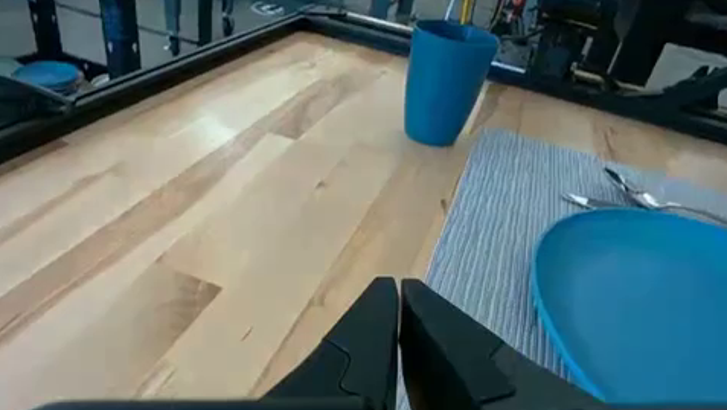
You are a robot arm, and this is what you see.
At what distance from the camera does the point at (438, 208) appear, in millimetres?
About 419 mm.
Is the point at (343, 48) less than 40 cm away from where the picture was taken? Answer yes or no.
No.
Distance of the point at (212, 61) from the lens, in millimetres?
About 617 mm.
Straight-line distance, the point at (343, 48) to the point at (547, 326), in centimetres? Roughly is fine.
About 64 cm.
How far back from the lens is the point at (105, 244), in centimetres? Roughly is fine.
About 31 cm.
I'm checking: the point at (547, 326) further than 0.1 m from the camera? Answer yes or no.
Yes.
